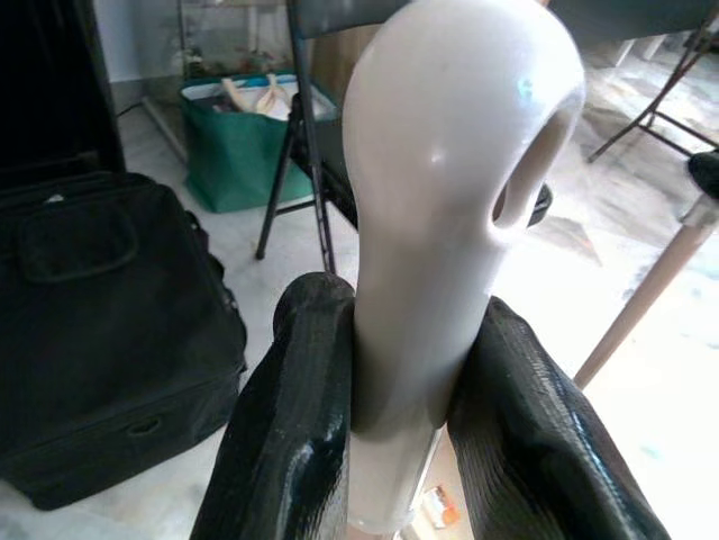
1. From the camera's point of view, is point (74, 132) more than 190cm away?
no
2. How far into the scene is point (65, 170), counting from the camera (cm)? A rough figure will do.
88cm
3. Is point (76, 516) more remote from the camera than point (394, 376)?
yes
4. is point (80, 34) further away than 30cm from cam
yes
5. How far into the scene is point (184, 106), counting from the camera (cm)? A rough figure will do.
104cm
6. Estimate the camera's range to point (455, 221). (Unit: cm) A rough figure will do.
6cm
